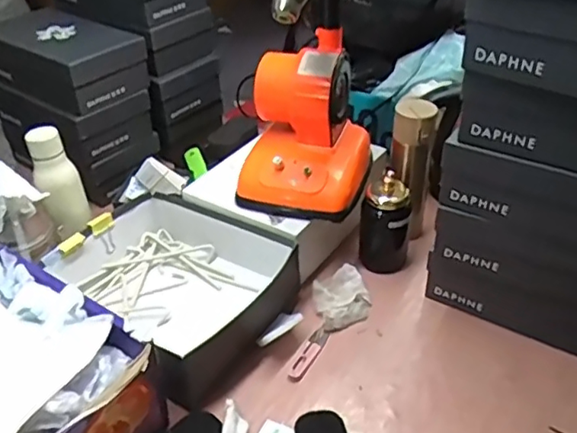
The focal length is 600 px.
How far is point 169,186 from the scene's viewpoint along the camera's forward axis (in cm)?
107.9

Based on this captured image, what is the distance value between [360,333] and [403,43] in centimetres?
71.6

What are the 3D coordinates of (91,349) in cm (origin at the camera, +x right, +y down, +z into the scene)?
(-21.6, 14.6, 66.5)

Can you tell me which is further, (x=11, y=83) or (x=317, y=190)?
(x=11, y=83)

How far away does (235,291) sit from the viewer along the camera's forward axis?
3.062ft

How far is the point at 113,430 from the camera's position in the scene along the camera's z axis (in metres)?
0.663

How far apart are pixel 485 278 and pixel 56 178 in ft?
2.100

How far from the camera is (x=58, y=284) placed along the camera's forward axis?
2.467 feet

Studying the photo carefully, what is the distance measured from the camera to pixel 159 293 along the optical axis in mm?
934

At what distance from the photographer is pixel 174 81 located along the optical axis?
113.8 cm

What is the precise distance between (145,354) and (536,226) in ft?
1.564

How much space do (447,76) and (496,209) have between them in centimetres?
43.4

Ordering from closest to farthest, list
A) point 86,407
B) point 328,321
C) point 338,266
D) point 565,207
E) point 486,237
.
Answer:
point 86,407
point 565,207
point 486,237
point 328,321
point 338,266

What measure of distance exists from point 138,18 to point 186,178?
11.77 inches

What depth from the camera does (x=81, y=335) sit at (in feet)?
2.222

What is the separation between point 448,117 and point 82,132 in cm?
62.0

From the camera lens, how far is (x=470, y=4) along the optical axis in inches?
24.57

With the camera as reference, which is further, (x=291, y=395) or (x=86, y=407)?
(x=291, y=395)

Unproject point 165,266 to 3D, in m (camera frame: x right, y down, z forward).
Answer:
(-0.198, 0.080, 0.970)

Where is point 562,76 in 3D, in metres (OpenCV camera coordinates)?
(0.268, -0.137, 0.593)

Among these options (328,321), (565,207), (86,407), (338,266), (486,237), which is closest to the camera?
(86,407)

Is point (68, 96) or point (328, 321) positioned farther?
point (68, 96)

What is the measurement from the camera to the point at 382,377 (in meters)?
0.810
